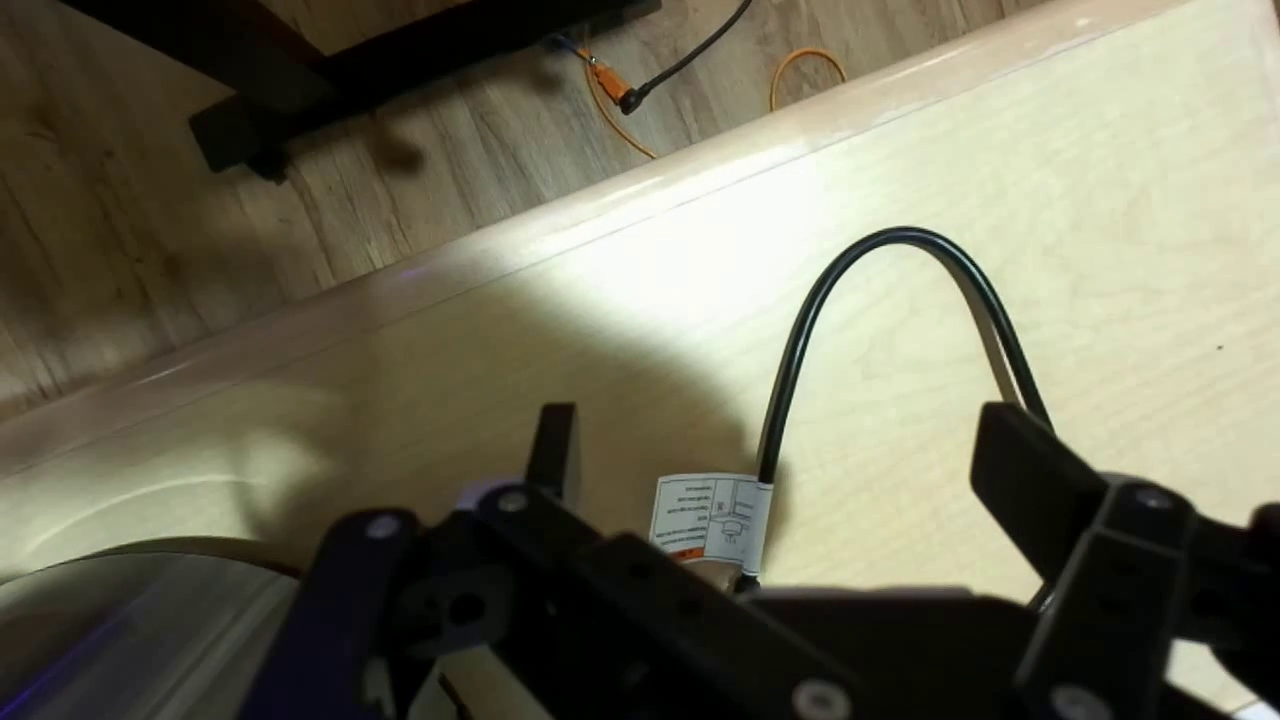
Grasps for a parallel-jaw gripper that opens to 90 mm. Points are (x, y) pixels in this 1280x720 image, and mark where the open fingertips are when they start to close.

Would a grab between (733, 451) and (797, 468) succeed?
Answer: Yes

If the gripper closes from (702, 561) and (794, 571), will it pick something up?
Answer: No

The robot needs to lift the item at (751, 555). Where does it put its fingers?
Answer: [[740, 431], [799, 444]]

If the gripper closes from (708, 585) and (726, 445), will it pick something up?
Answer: No

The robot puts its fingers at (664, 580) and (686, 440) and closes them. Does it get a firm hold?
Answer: Yes

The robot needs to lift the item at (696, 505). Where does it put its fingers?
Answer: [[646, 586], [693, 423]]

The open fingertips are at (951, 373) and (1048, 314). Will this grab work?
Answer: Yes

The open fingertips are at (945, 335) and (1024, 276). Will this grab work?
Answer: Yes

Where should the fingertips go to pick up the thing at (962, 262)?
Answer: [[954, 321], [1007, 280]]

